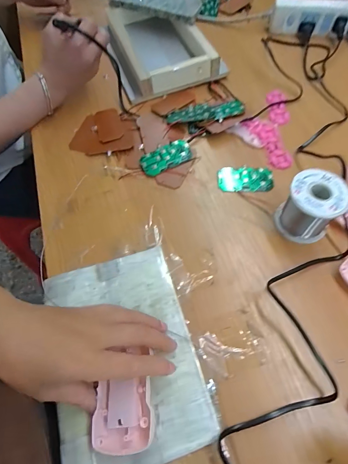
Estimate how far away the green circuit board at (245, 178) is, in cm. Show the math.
Edge pixels: (216, 179), (273, 179)
Physical size ≈ 7.7 cm
Apparent size = 273 − 216 = 57 px
Focal length ≈ 290 px
Depth = focal length × physical size ÷ apparent size = 290 × 7.7 ÷ 57 = 39.2 cm
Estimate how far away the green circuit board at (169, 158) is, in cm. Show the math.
Edge pixels: (141, 169), (190, 146)
Physical size ≈ 7.6 cm
Apparent size = √((190 − 141)² + (169 − 146)²) = 54 px
Depth = focal length × physical size ÷ apparent size = 290 × 7.6 ÷ 54 = 40.8 cm
